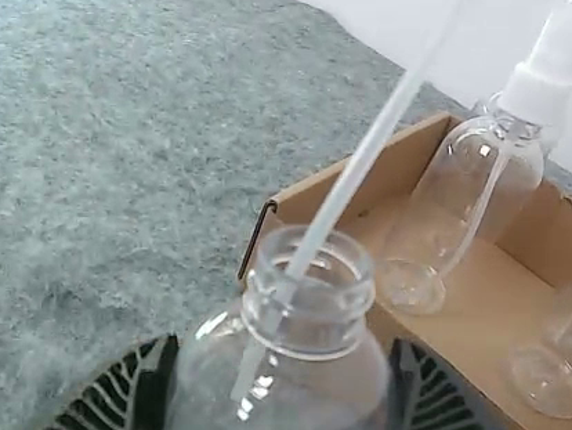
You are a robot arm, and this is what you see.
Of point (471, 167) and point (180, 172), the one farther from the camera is point (180, 172).
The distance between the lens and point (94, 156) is 12.2 inches.
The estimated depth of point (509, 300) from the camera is 12.7 inches.
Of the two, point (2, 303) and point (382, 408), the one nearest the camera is point (382, 408).
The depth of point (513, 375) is 11.3 inches.
